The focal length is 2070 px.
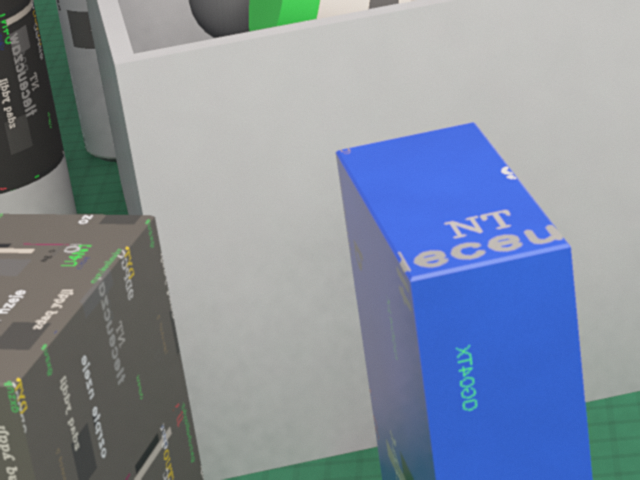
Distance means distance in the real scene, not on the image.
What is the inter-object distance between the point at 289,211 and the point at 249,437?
92 mm

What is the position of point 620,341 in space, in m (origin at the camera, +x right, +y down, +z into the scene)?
(0.114, 0.039, 0.788)

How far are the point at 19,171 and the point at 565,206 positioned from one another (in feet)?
0.98

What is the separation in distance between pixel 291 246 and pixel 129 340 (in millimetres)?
162

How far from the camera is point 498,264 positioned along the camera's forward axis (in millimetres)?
530

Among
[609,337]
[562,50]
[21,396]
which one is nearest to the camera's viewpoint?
[21,396]

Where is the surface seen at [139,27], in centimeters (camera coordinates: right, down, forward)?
(-8.8, -10.3, 101.0)

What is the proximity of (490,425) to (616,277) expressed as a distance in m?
0.24

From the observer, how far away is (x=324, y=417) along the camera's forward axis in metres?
0.78

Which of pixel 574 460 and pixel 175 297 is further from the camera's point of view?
pixel 175 297

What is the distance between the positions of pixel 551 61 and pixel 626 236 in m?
0.08

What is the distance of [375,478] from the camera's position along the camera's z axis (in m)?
0.77

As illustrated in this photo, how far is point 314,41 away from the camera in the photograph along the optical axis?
2.350 ft

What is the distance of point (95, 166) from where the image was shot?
1.07 m

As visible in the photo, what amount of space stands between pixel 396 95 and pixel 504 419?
20.7 centimetres

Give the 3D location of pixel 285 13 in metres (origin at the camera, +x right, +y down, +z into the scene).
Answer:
(-0.013, -0.087, 0.801)

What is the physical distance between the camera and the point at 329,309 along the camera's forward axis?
2.493 ft

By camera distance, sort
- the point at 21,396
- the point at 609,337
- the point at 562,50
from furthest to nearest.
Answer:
1. the point at 609,337
2. the point at 562,50
3. the point at 21,396

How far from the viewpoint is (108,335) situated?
22.80 inches

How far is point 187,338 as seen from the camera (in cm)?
75.4

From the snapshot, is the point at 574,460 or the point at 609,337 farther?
the point at 609,337

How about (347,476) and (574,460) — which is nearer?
(574,460)

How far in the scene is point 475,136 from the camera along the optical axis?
0.60 metres
